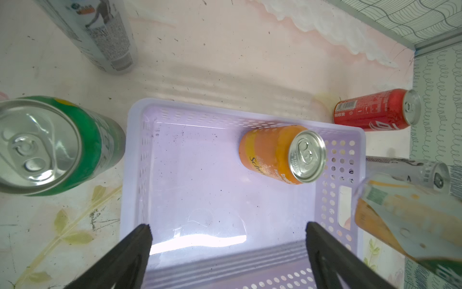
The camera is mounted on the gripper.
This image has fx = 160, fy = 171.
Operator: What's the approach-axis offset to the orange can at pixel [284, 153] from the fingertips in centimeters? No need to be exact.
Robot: around 8 centimeters
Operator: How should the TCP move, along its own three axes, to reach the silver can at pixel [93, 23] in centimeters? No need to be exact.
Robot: 10 centimeters to the left / 11 centimeters up / 8 centimeters forward
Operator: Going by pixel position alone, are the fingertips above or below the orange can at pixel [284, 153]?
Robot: below
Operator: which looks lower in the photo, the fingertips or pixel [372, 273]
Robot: pixel [372, 273]
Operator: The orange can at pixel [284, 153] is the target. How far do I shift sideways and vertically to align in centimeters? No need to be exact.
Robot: 6 centimeters to the right / 0 centimeters up
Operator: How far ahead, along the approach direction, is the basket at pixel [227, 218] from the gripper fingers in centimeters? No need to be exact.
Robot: around 12 centimeters
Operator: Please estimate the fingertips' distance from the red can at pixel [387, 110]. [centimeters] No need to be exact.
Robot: around 32 centimeters
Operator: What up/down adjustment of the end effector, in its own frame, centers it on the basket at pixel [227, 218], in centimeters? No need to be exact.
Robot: 14 centimeters down
